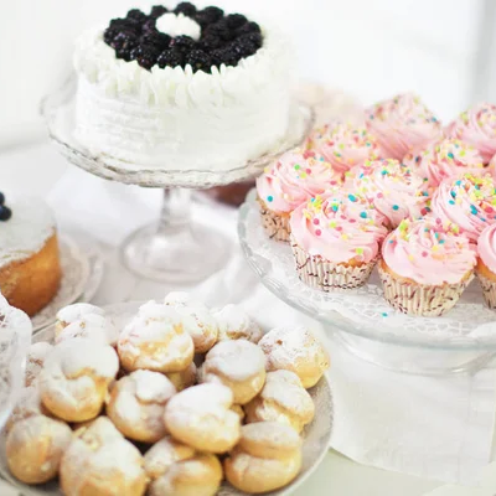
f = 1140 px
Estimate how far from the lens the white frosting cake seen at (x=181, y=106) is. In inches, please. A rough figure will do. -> Approx. 35in
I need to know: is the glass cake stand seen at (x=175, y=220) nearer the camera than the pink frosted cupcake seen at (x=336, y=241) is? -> No
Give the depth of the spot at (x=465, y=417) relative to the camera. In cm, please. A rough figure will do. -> Approx. 84cm
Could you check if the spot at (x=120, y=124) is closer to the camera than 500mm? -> No
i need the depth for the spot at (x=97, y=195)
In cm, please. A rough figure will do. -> Approx. 114cm
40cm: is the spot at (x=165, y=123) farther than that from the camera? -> Yes
